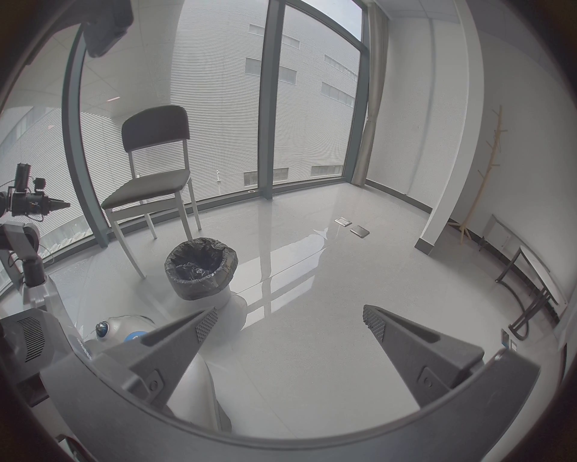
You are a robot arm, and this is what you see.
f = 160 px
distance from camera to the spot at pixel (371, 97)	1.6 m
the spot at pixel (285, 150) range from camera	1.5 m
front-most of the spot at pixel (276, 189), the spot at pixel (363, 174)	the spot at pixel (276, 189)
